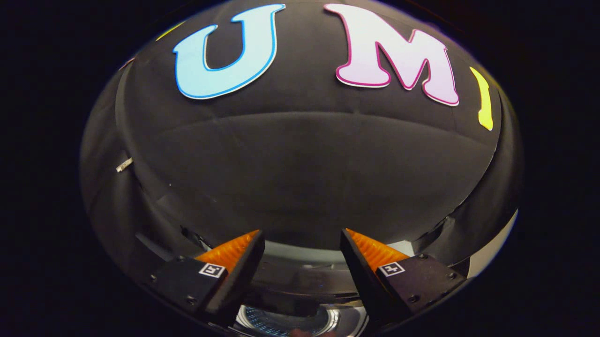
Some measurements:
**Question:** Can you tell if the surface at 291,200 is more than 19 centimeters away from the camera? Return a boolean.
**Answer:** True

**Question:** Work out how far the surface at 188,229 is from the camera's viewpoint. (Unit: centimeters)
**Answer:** It's 75.0 centimeters away.

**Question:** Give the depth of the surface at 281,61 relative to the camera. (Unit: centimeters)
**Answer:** Roughly 21.2 centimeters from the viewpoint.

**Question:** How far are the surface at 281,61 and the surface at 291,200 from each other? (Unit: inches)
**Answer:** approx 16.5 inches

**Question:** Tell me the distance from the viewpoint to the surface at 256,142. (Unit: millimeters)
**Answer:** The camera is 333 millimeters from the surface at 256,142.

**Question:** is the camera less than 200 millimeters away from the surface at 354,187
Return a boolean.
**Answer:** False

